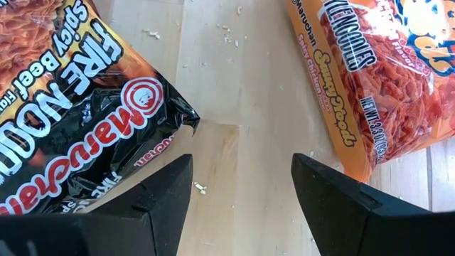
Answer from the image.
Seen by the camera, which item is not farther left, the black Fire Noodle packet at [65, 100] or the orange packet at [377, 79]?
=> the orange packet
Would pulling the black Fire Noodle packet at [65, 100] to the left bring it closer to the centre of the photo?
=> no
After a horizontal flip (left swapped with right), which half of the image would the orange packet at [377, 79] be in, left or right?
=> left
